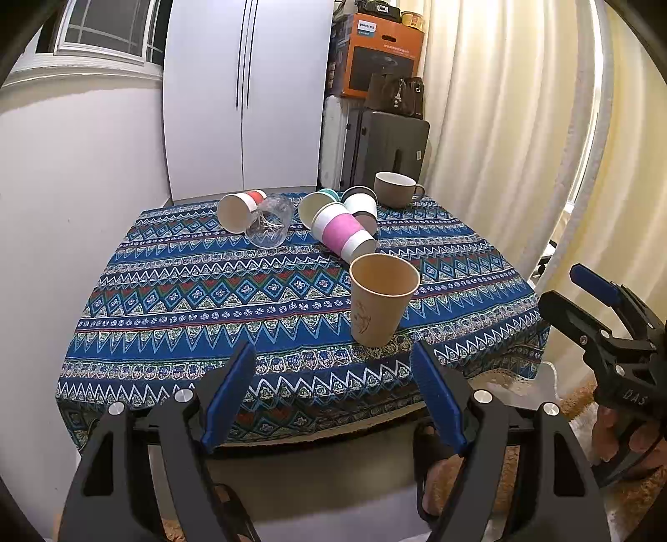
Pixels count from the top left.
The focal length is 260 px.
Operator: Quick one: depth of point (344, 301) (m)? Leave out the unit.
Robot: 0.34
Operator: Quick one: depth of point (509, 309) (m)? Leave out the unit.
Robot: 0.35
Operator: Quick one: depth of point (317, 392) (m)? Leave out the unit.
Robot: 0.23
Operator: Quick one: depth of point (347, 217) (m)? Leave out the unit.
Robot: 0.39
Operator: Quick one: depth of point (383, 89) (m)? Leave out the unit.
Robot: 0.98
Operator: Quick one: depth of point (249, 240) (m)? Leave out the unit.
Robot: 0.43
